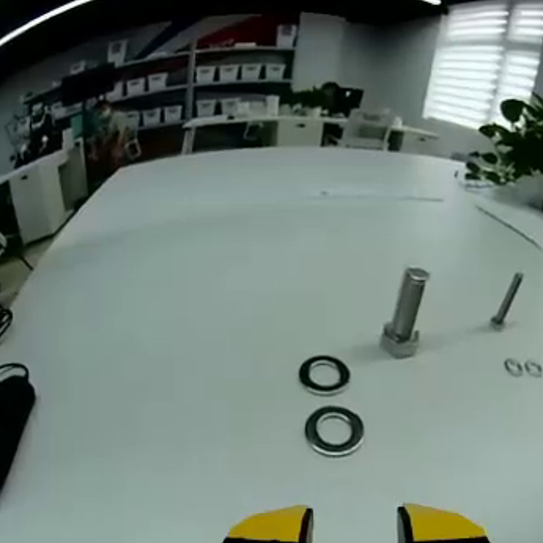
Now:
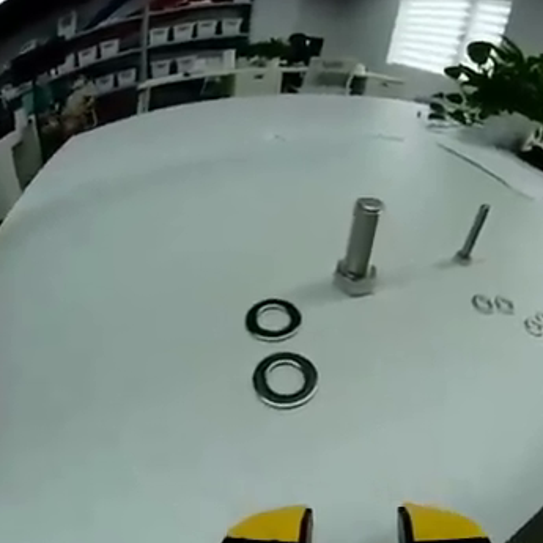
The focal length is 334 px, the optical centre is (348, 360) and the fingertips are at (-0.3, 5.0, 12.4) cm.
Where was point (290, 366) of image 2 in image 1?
[339, 419]
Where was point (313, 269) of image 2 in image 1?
[361, 330]
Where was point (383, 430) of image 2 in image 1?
[421, 480]
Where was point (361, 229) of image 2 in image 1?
[408, 296]
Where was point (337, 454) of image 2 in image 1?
[379, 499]
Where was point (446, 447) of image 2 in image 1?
[476, 497]
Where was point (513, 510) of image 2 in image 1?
out of view
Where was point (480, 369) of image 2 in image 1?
[509, 428]
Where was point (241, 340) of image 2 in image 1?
[293, 392]
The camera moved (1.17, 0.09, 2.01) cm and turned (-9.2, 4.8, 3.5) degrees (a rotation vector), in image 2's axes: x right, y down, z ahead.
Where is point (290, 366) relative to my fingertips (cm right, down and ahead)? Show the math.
Same point in image 1: (339, 419)
Lens distortion: small
With the camera's turn undone = (339, 419) rotated by (9.2, -4.8, -3.5) degrees = (313, 366)
Disparity in x = 313 - 290 = 23 px
Pixels from centre = 313 - 348 = -35 px
Depth = (focal length * move right - pixels from centre * move ahead) / disparity = (334 * 1.17 - (-35) * 2.01) / 23 = (390.78 - (-70.35)) / 23 = 461.13 / 23 = 20.0 cm
Right of the camera = (x - centre x) * depth / focal length = (290 - 348) * 20.0 / 334 = -3.5 cm
Down from the camera = (y - centre y) * depth / focal length = (366 - 360) * 20.0 / 334 = 0.4 cm
Offset = (right, down, depth) - fingertips = (-3.5, 0.4, 20.0) - (-0.3, 5.0, 12.4) = (-3.2, -4.6, 7.6) cm
Would the fingertips close on that exact spot? no
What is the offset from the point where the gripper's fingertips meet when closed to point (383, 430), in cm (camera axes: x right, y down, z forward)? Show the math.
Same point in image 1: (421, 480)
Lens distortion: too large to triangulate
Estimated depth ~ 17.6 cm
Right of the camera = (x - centre x) * depth / focal length = (383 - 348) * 17.6 / 334 = 1.8 cm
Down from the camera = (y - centre y) * depth / focal length = (430 - 360) * 17.6 / 334 = 3.7 cm
Offset = (right, down, depth) - fingertips = (1.8, 3.7, 17.6) - (-0.3, 5.0, 12.4) = (2.1, -1.3, 5.2) cm
Would the fingertips close on that exact spot? no
